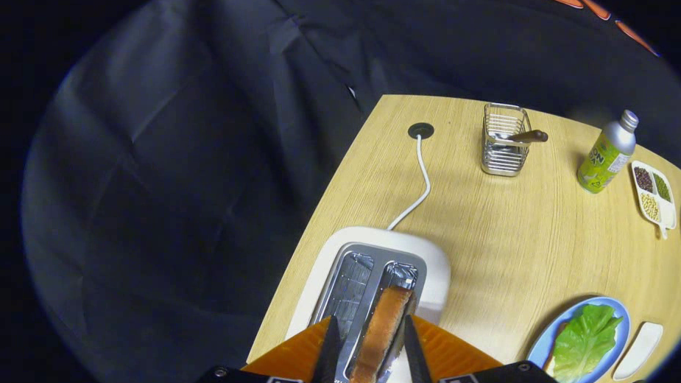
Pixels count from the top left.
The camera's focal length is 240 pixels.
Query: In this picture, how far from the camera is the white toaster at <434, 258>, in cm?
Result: From the viewpoint of this photo, the white toaster at <434, 258> is 17.1 centimetres away.
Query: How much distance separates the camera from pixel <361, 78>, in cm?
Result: From where the picture was taken, pixel <361, 78> is about 74.5 centimetres away.
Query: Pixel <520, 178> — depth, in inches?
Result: In camera coordinates, pixel <520, 178> has a depth of 12.9 inches.
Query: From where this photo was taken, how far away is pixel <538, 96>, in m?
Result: Looking through the camera, pixel <538, 96> is about 0.433 metres away.
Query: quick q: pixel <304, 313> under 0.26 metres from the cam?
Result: Yes
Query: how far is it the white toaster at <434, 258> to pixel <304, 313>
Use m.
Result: The white toaster at <434, 258> and pixel <304, 313> are 0.130 metres apart.
